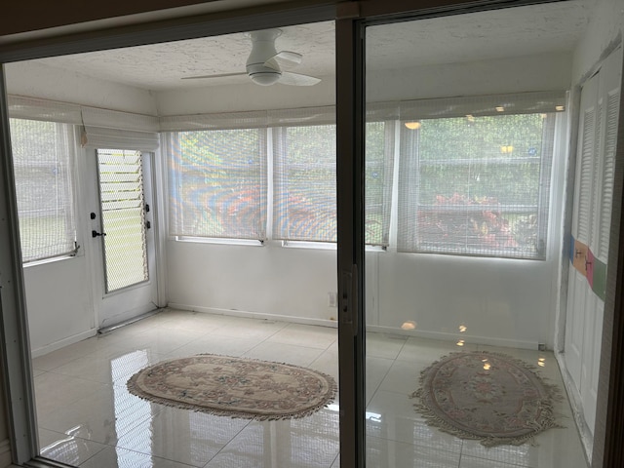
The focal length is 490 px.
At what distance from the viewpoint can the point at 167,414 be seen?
3096 mm

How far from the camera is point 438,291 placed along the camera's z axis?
1.98 m

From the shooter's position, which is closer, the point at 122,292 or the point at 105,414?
the point at 105,414

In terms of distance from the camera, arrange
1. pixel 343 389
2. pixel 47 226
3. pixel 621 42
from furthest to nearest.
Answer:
pixel 47 226, pixel 343 389, pixel 621 42

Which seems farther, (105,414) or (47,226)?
(47,226)

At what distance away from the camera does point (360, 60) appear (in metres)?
1.70

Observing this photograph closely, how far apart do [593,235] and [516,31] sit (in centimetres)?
86

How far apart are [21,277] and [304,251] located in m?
2.70

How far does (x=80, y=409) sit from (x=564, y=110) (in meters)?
3.20

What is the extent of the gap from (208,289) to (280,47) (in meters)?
2.81

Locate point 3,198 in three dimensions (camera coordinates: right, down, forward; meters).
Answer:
(-1.52, -0.18, 2.40)

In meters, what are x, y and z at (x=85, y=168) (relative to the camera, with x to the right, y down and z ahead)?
(-2.06, -0.60, 4.43)

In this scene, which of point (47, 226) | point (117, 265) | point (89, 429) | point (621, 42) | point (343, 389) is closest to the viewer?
point (621, 42)

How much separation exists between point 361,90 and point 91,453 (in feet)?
7.81

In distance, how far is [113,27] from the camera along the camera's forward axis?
2.04 m

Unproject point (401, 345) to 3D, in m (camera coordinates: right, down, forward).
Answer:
(0.37, 0.46, 2.02)

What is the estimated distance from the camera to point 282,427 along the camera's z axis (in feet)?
9.61

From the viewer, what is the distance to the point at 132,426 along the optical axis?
115 inches

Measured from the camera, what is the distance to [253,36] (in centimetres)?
310

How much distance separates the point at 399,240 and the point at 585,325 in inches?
32.7

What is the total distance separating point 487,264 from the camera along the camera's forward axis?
1.85 metres

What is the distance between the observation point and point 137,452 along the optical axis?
8.69 feet

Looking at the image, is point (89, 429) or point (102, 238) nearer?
point (89, 429)
